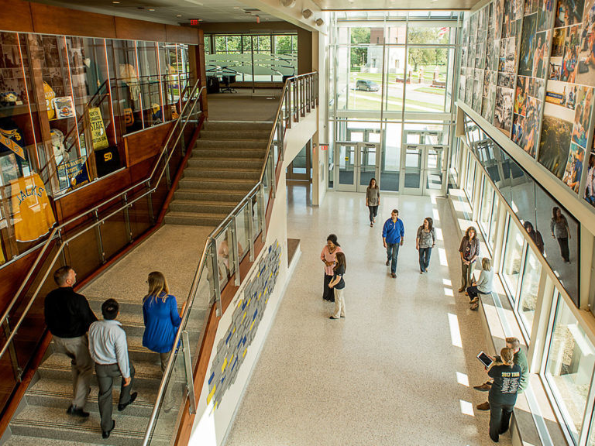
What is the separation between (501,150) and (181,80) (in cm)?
637

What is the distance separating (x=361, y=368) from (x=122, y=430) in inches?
149

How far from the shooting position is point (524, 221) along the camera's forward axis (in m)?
6.36

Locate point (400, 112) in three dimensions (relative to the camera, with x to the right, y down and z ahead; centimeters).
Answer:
(373, -397, 1702)

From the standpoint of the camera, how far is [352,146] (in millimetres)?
17593

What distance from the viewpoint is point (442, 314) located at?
895 centimetres

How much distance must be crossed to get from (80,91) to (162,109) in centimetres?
244

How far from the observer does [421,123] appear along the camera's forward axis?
675 inches

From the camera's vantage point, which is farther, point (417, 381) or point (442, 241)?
point (442, 241)

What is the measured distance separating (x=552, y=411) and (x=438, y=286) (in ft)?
14.4

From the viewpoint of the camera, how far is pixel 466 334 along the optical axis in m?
8.28

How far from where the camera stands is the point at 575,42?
14.7ft

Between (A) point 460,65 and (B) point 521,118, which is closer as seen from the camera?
(B) point 521,118

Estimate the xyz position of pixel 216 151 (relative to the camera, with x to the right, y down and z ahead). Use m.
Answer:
(-1.67, -1.49, 10.01)

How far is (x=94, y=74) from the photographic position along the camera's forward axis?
712 centimetres

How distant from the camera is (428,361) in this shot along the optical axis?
755cm

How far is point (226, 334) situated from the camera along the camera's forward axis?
5.87 meters

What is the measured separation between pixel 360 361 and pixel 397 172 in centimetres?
1299

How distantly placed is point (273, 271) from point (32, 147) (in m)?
4.35

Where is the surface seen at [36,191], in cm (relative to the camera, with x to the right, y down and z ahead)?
(-309, -37, 584)

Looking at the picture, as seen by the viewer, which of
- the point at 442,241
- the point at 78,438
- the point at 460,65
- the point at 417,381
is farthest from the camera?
the point at 460,65

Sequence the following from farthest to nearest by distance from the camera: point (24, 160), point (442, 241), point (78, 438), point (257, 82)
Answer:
1. point (257, 82)
2. point (442, 241)
3. point (24, 160)
4. point (78, 438)
